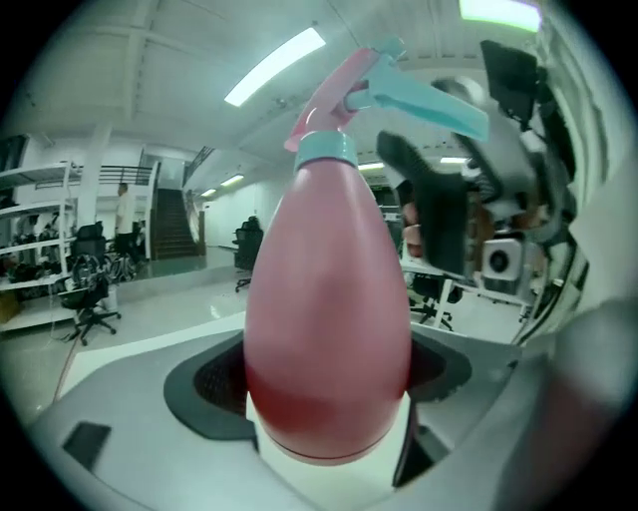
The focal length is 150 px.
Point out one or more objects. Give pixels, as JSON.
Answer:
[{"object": "pink plastic spray bottle", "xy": [328, 298]}]

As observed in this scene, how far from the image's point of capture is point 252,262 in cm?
236.3
